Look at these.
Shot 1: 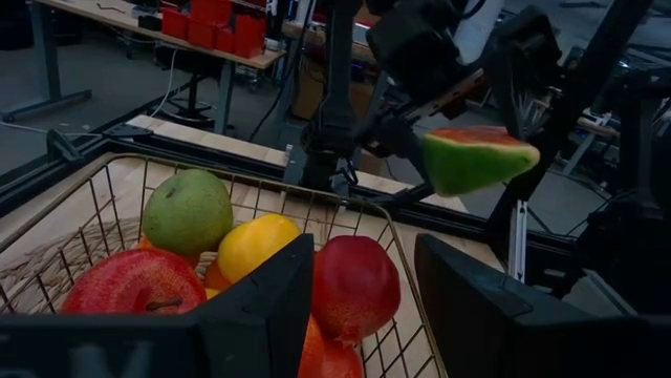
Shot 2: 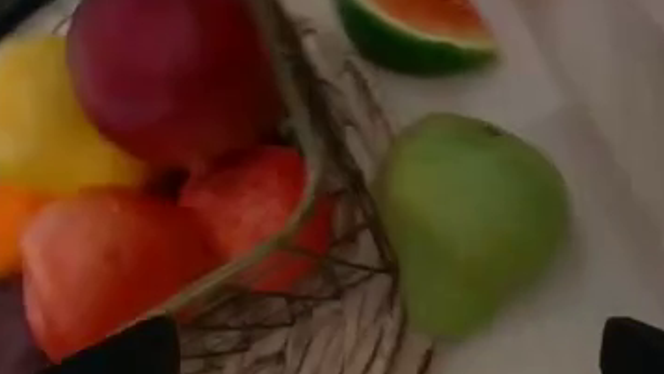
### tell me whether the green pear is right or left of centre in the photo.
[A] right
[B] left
A

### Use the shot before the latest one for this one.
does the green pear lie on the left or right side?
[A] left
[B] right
A

